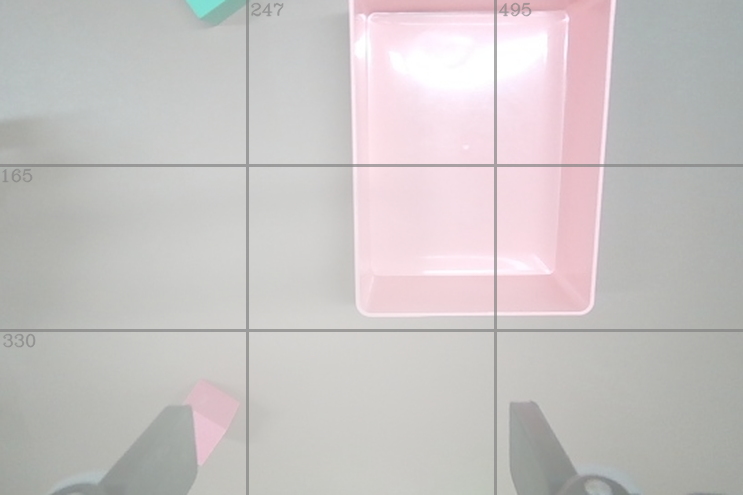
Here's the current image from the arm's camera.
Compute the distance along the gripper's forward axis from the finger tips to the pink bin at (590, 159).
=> 14.8 inches
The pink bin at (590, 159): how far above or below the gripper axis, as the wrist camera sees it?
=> Up 2.9 inches
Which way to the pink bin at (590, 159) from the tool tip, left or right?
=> Right
